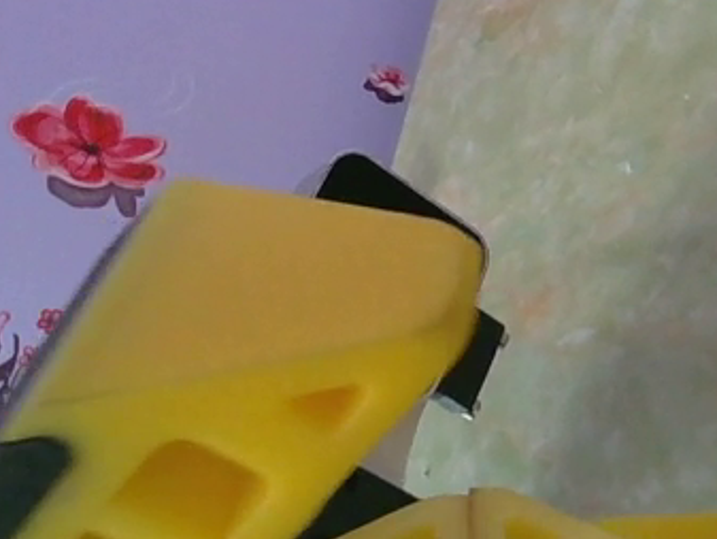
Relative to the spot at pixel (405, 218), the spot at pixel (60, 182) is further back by 61.5 cm.
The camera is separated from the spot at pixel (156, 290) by 7.5 cm.
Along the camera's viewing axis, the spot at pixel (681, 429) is 32.3 cm out.
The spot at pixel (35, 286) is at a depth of 68.7 cm.
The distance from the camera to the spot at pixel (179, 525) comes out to 7.6 cm.
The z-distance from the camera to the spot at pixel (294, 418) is 7.0 cm.
